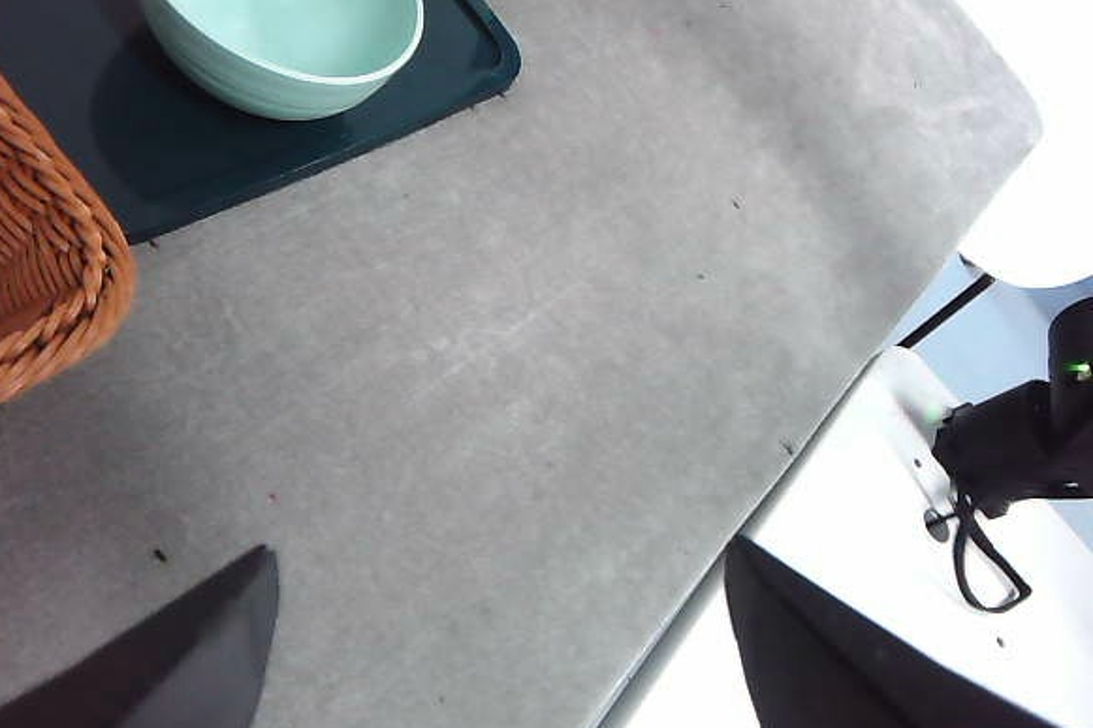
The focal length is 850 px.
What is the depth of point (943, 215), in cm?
66.0
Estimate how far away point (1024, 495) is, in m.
0.488
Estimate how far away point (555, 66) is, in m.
0.504
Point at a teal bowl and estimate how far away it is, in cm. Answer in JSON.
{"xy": [288, 10], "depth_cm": 40.4}
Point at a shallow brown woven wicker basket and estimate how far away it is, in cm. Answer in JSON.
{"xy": [12, 273], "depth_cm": 27.3}
